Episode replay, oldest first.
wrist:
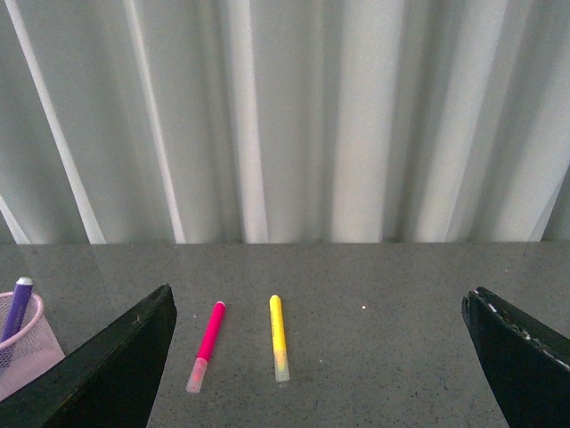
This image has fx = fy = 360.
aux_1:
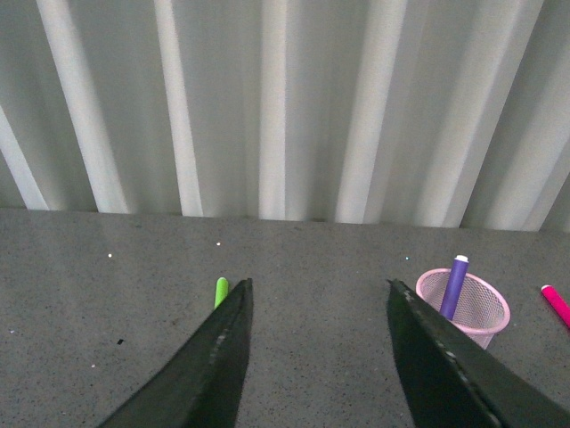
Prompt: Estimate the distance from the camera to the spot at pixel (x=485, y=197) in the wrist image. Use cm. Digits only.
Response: 66.5

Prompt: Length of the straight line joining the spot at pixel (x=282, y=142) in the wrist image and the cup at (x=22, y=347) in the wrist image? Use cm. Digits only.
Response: 41.9

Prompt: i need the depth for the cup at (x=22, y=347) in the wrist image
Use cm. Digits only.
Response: 34.2

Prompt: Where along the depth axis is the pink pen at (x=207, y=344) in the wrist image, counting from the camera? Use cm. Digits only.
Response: 43.6

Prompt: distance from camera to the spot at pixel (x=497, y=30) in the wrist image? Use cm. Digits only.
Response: 45.9

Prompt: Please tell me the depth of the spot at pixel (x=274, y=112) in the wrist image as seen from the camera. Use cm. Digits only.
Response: 53.7

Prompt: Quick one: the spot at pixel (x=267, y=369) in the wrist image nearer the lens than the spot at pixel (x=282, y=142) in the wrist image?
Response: Yes

